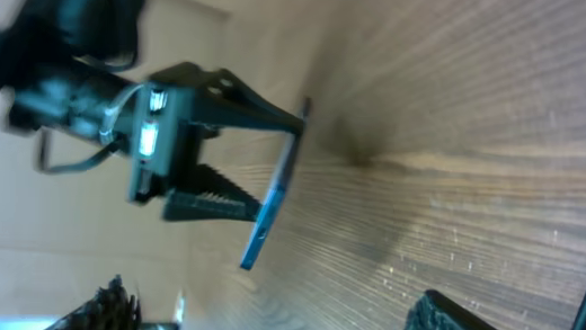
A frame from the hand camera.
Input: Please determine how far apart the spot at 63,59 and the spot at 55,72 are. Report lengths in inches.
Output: ~0.5 inches
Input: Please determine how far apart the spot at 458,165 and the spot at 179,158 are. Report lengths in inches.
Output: ~7.3 inches
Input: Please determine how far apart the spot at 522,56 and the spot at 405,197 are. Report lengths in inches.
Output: ~4.3 inches
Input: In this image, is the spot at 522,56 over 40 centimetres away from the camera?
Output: No.
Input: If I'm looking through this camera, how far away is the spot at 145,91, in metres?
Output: Around 0.223 metres.
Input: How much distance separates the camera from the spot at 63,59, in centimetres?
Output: About 24.8 centimetres.
